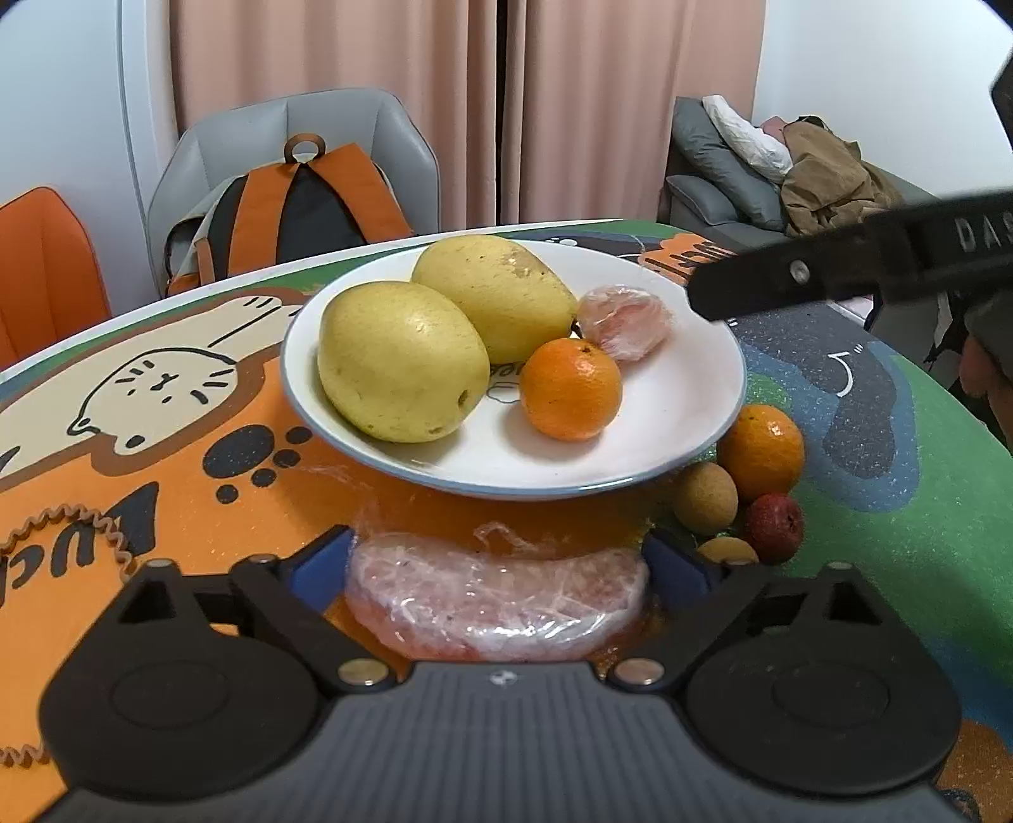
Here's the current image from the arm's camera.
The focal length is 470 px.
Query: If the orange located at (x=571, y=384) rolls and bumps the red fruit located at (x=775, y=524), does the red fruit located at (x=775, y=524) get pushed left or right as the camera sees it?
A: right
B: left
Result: A
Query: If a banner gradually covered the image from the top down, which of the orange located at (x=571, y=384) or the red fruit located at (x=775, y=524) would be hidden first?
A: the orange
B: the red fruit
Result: A
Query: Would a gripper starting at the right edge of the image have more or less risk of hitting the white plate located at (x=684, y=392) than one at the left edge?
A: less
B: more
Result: B
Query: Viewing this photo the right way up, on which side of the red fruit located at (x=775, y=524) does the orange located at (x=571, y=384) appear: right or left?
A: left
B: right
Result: A
